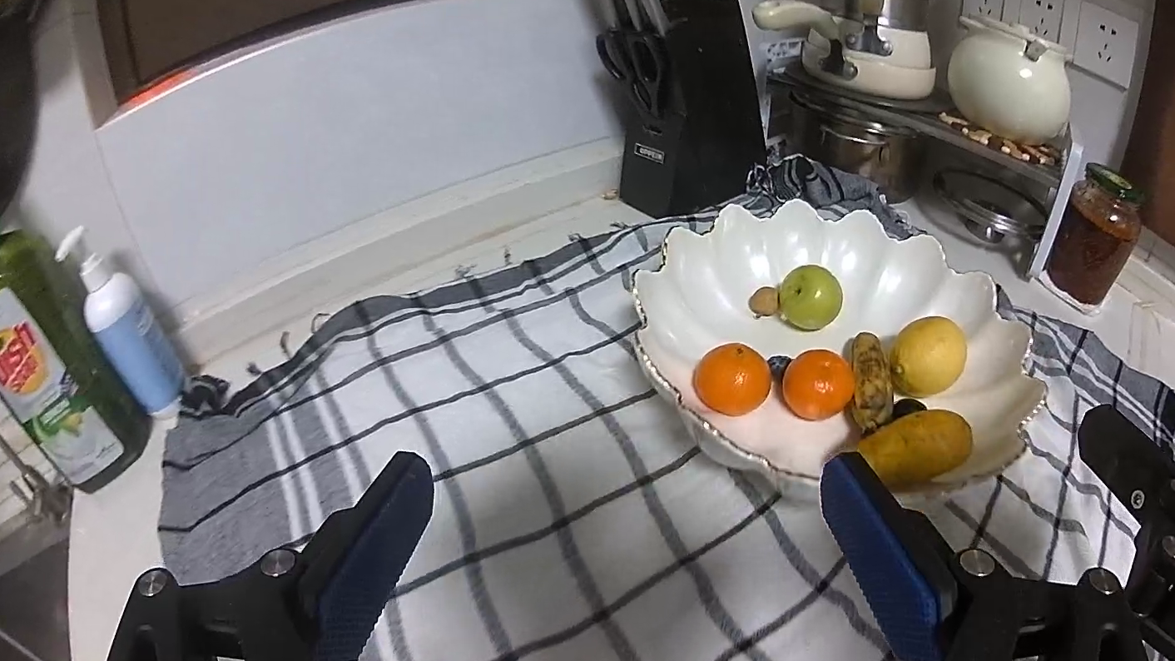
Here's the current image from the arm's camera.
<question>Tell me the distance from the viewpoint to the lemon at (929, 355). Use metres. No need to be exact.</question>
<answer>0.29 m</answer>
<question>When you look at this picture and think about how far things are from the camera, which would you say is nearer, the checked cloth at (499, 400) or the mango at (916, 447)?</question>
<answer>the mango</answer>
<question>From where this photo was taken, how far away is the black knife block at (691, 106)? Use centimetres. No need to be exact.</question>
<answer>46 cm</answer>
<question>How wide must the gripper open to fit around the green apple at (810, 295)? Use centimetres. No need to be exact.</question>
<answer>5 cm</answer>
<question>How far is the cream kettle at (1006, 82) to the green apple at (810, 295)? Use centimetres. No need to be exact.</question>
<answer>36 cm</answer>
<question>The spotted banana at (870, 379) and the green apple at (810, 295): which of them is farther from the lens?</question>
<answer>the green apple</answer>
